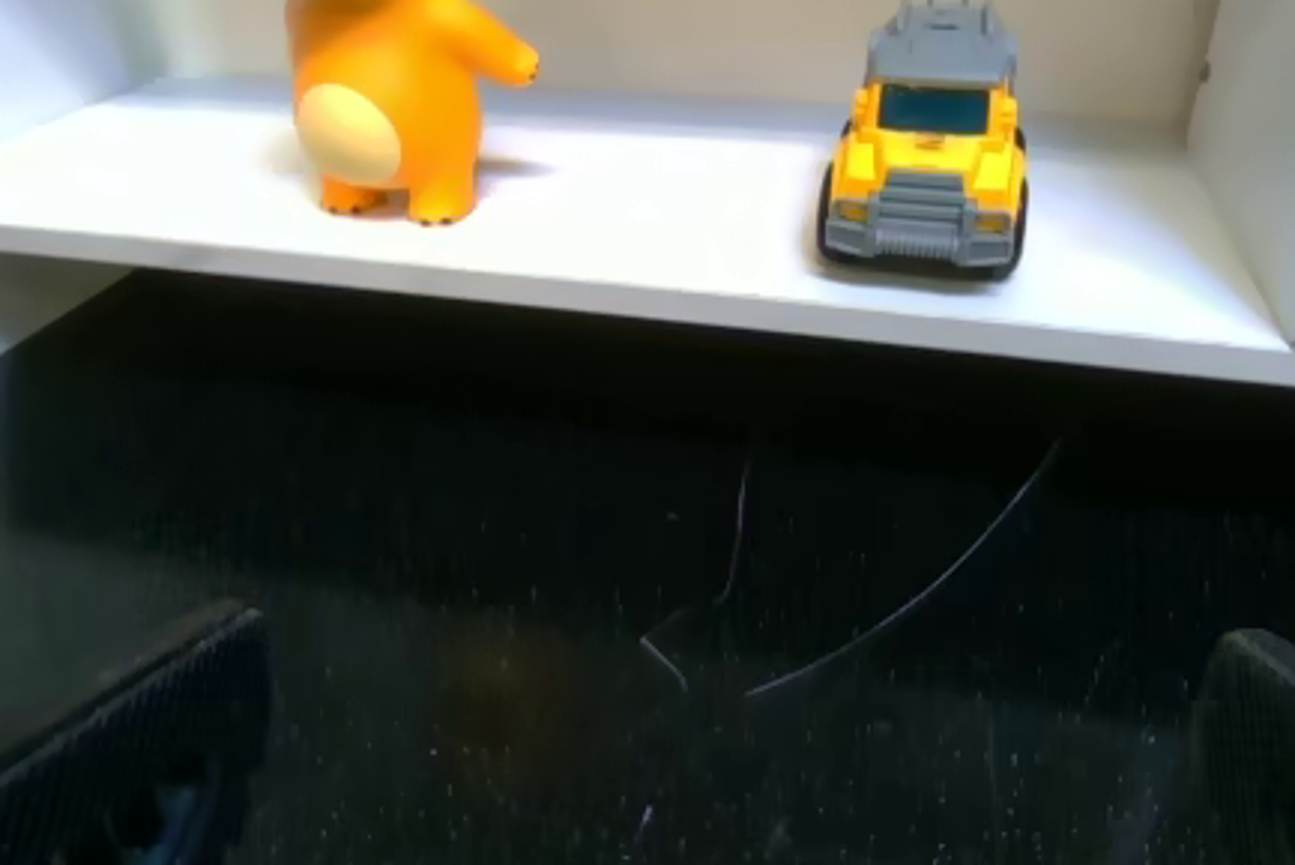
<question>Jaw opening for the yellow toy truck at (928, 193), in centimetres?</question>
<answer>About 5.2 centimetres</answer>
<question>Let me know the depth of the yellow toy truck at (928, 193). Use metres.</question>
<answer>About 0.280 metres</answer>
